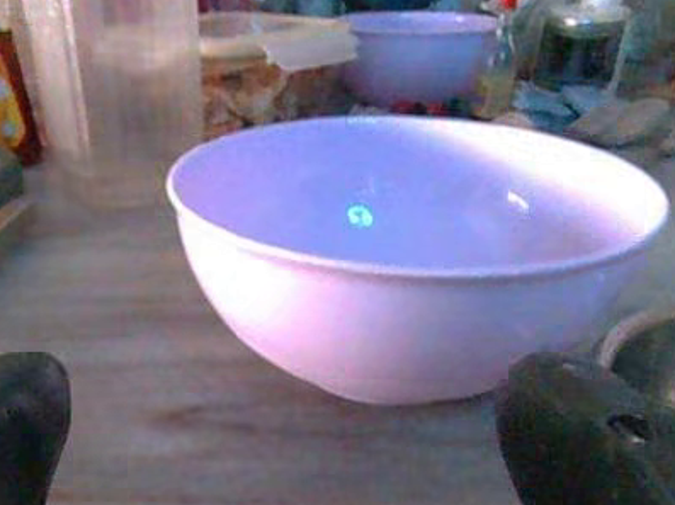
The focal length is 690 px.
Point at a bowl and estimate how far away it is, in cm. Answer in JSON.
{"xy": [415, 249], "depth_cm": 25.0}
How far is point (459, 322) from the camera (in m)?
0.15
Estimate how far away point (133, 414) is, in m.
0.21
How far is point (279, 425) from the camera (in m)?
0.20
